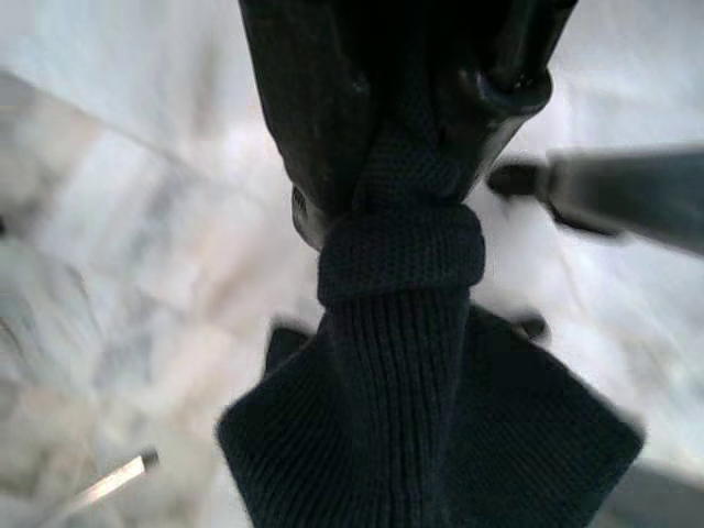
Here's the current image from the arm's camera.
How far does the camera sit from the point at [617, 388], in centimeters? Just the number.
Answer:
76.3
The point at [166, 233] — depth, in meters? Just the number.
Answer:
0.800
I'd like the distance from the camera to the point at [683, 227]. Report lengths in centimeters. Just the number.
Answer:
27.4
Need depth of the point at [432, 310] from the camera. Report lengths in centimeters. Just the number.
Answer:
6.2
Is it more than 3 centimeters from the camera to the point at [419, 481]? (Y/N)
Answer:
Y
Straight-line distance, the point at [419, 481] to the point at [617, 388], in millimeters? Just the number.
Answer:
861
